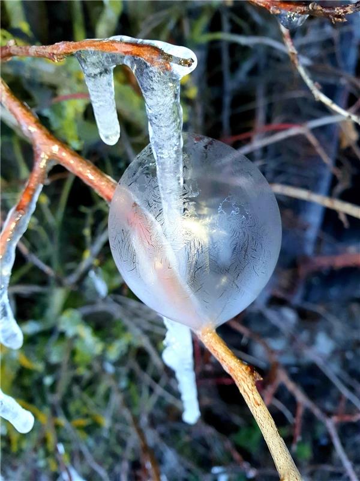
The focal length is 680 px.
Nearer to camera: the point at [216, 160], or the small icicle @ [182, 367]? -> the point at [216, 160]
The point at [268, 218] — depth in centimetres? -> 14.5 cm
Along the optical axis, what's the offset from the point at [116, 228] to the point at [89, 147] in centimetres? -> 8.1 cm
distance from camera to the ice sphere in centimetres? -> 14.0 cm
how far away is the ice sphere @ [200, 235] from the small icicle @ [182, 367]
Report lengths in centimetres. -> 5.4 cm
